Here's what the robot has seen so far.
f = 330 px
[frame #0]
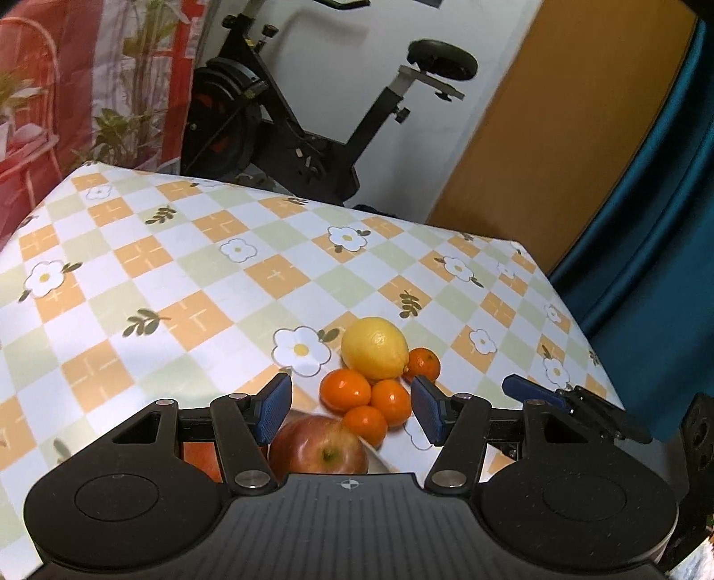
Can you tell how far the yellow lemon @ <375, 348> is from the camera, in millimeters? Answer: The camera is 280 mm from the yellow lemon @ <375, 348>.
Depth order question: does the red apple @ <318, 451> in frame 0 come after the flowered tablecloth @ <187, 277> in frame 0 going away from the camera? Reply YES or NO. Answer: NO.
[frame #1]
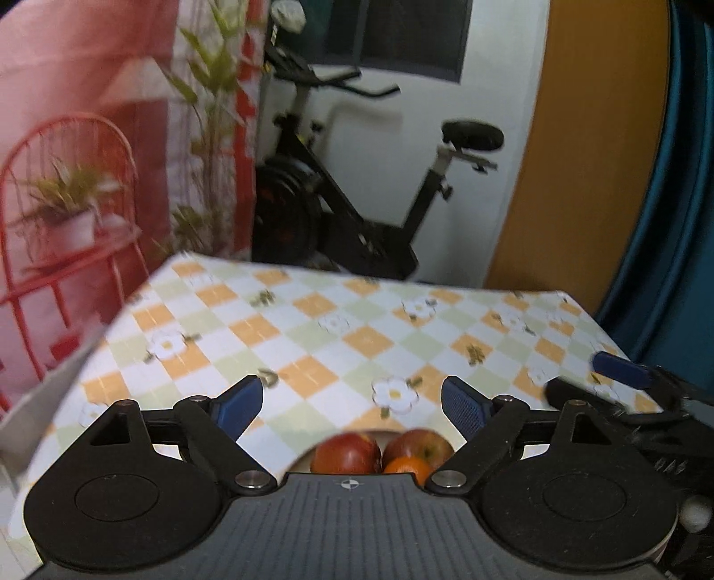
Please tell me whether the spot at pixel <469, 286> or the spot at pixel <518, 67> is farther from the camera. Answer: It's the spot at pixel <469, 286>.
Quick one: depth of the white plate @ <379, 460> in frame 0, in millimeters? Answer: 231 mm.
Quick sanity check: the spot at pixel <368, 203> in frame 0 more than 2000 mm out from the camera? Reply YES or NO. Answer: NO.
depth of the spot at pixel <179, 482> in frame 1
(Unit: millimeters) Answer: Close to 55 mm.
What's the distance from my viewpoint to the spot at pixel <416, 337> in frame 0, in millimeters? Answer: 373 mm.
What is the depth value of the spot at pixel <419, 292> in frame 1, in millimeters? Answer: Around 601 mm.
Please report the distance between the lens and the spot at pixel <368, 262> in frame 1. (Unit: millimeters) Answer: Estimated at 1251 mm.
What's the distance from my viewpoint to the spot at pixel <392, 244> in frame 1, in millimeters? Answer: 1199 mm from the camera.
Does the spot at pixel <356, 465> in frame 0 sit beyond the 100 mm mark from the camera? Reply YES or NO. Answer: YES.
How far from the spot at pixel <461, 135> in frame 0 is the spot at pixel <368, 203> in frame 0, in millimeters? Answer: The distance is about 484 mm.
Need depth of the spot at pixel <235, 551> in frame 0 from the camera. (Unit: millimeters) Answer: I'd estimate 40 mm.
